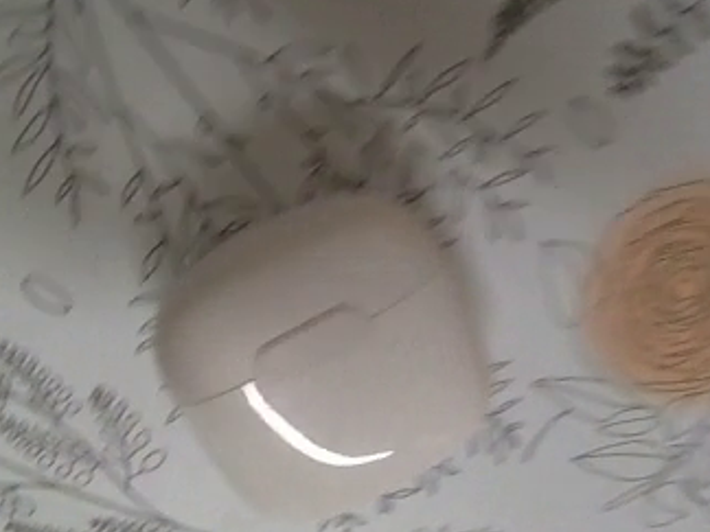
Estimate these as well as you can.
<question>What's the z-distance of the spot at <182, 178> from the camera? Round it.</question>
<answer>Approx. 13 centimeters.</answer>
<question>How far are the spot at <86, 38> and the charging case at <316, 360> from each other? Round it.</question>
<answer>Approx. 6 centimeters.</answer>
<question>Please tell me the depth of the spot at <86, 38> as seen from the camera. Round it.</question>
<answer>Approx. 13 centimeters.</answer>
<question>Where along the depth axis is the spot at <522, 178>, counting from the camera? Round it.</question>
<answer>Approx. 14 centimeters.</answer>
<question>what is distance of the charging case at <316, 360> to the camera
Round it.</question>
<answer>Approx. 12 centimeters.</answer>
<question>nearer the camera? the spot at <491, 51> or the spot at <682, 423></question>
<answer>The spot at <491, 51>.</answer>
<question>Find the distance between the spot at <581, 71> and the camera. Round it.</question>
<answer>Approx. 14 centimeters.</answer>
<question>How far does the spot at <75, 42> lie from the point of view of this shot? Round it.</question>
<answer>Approx. 13 centimeters.</answer>
